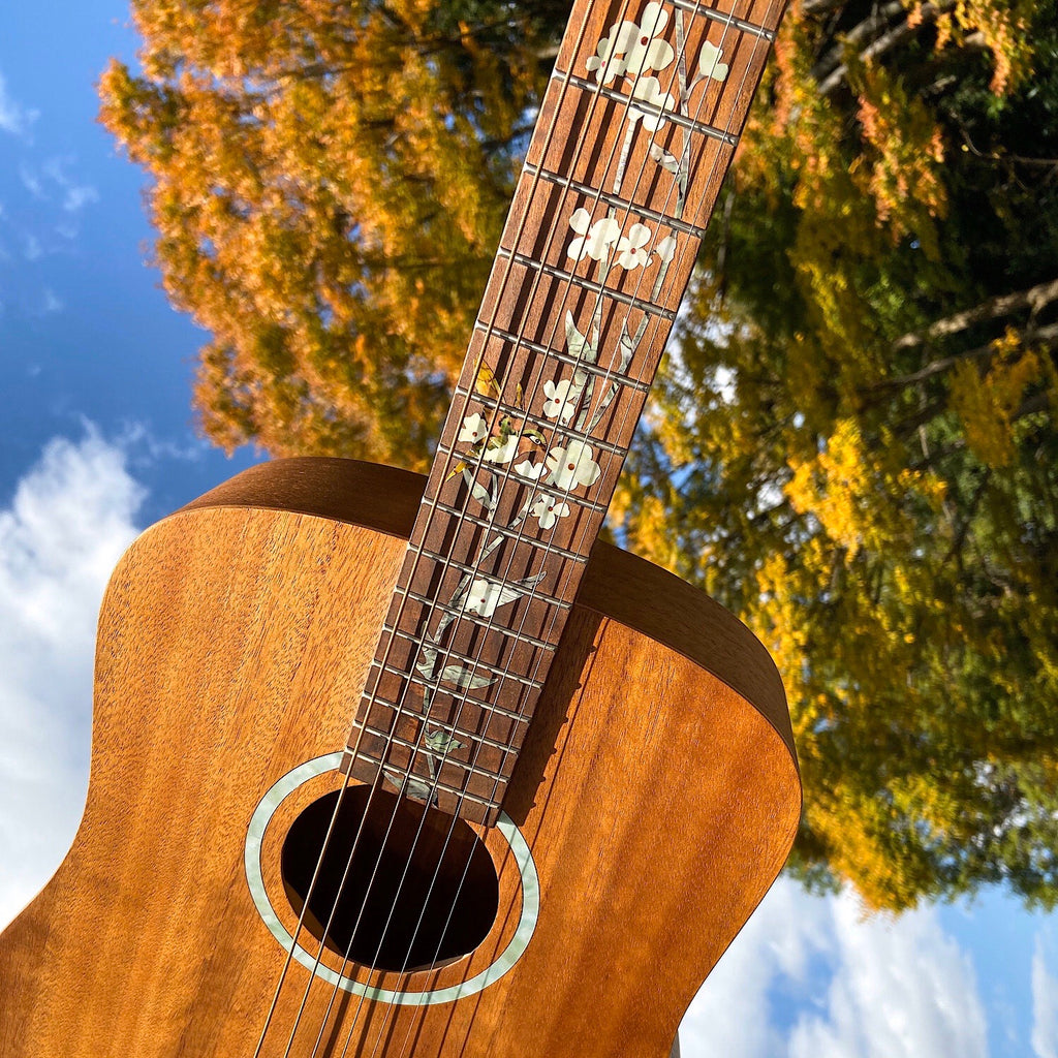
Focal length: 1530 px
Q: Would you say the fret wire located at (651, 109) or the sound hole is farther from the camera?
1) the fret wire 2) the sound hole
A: 2
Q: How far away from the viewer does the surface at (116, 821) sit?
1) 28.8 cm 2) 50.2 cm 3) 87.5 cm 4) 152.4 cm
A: 2
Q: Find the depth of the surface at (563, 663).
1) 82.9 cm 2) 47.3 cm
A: 2
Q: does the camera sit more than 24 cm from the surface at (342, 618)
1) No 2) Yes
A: 2
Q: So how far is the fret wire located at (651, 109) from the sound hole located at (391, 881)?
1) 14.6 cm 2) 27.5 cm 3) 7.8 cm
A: 2
